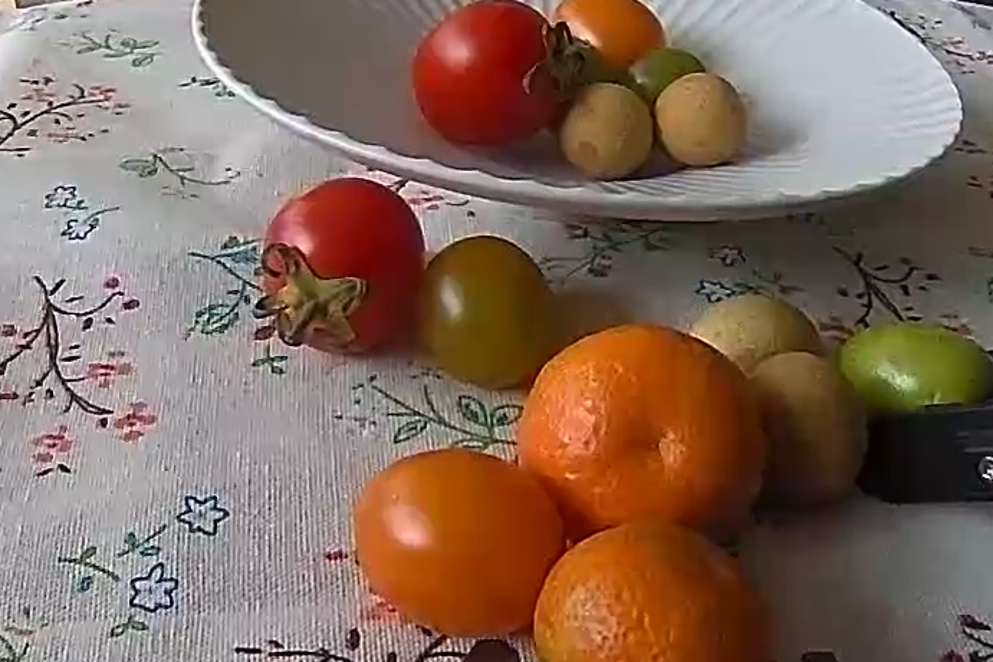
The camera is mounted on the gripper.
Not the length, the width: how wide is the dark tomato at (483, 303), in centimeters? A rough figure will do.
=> 3
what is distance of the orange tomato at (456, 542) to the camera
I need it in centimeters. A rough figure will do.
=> 16
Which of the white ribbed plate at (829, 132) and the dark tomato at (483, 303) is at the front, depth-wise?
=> dark tomato
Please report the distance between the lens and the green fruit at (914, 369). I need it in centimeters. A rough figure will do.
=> 20
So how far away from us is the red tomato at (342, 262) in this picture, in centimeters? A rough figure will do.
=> 20
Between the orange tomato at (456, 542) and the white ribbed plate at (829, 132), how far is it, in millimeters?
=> 172
